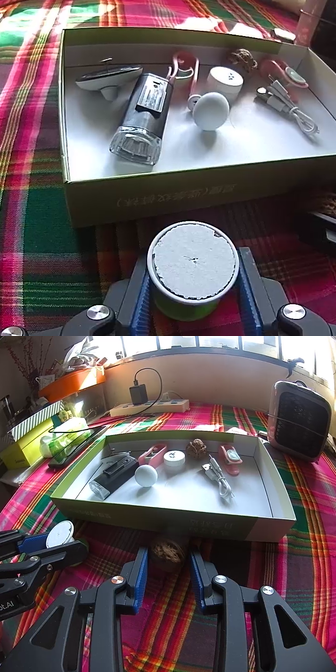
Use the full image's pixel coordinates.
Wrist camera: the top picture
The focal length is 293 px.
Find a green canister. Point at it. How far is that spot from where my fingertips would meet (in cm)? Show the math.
Where the fingertips would meet: at (194, 257), depth ≈ 13.1 cm
Green canister: at (191, 277), depth ≈ 10.2 cm
Ahead = object depth - fingertip depth = 10.2 - 13.1 = -2.9 cm
Right of the fingertips ≈ -0.1 cm
Down from the fingertips ≈ 0.0 cm
Total distance = √(ahead² + right² + down²) = √((-2.9)² + (-0.1)² + 0.0²) = 2.9 cm
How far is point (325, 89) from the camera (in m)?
0.263
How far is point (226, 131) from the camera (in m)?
0.202
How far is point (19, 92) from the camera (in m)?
0.179
